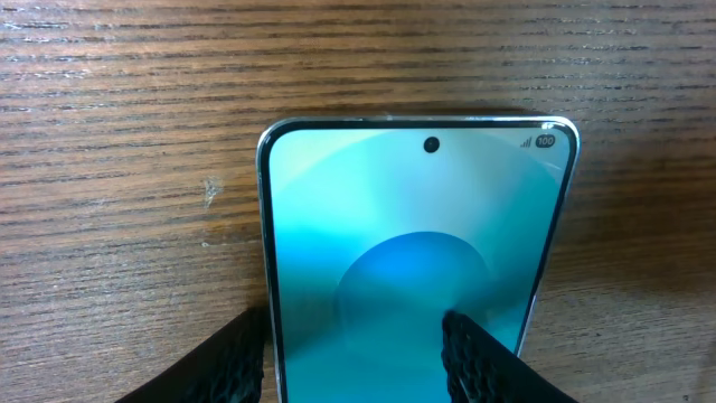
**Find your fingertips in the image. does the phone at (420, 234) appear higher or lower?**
Higher.

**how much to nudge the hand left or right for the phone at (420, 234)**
Right: 1.5 cm.

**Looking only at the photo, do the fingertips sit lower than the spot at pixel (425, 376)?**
No.

